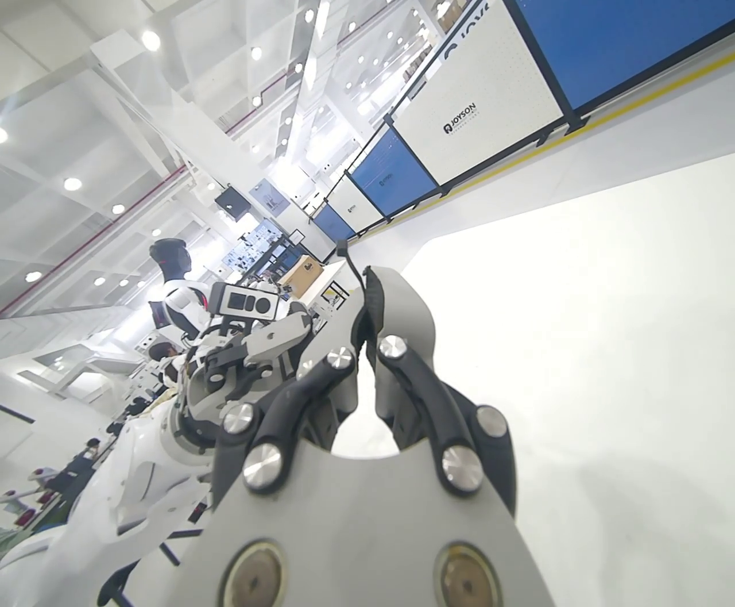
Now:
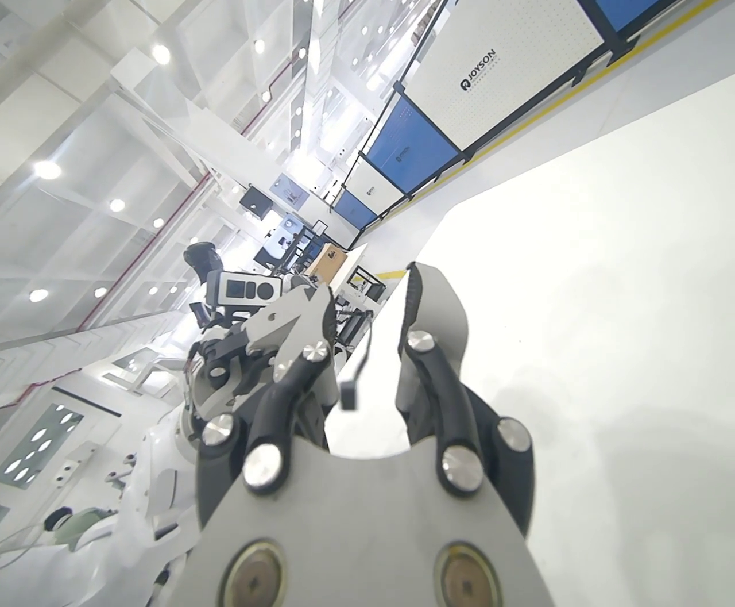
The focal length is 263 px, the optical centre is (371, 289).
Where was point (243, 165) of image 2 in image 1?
[223, 163]
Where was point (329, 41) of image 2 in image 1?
[326, 62]
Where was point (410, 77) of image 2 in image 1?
[400, 113]
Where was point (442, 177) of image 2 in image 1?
[420, 206]
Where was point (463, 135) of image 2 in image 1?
[442, 172]
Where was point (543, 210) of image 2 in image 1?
[508, 261]
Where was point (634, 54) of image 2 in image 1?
[586, 130]
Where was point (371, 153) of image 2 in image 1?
[356, 174]
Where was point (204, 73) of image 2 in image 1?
[195, 67]
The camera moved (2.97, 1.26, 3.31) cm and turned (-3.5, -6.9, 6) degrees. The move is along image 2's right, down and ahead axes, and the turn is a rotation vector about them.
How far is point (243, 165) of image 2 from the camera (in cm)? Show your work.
Match in image 1: (223, 163)
Lens distortion: small
Corrected for the turn = (223, 163) rotated by (3.5, 6.9, -6) degrees = (246, 165)
Disparity in x = 246 - 243 = 3 px, too small to triangulate
Depth ≈ 387.0 cm
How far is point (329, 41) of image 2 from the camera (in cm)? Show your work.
Match in image 1: (326, 62)
Lens distortion: small
Corrected for the turn = (326, 62) rotated by (3.5, 6.9, -6) degrees = (331, 42)
Disparity in x = 331 - 329 = 2 px, too small to triangulate
Depth ≈ 461.2 cm
